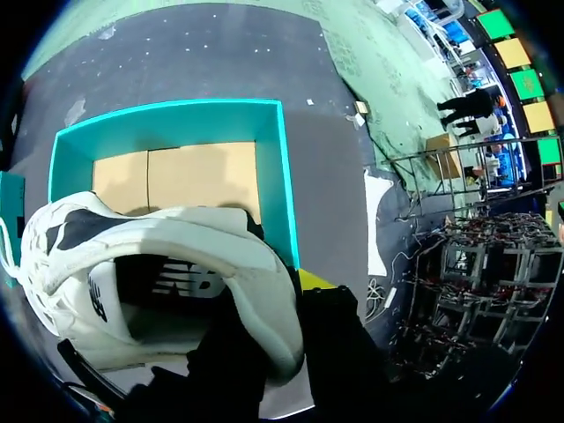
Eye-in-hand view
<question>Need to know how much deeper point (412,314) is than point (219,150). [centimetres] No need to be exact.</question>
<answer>Approximately 141 cm.</answer>
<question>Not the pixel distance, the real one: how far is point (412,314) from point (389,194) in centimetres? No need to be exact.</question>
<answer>Roughly 171 cm.</answer>
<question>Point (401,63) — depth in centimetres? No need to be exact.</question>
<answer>It's about 206 cm away.</answer>
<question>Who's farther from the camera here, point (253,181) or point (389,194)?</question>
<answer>Point (389,194), I'd say.</answer>
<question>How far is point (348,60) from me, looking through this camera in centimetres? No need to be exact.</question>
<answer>About 152 cm.</answer>
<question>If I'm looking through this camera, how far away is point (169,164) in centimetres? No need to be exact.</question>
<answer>Looks like 28 cm.</answer>
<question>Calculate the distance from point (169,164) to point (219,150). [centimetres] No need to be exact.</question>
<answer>Estimated: 10 cm.</answer>
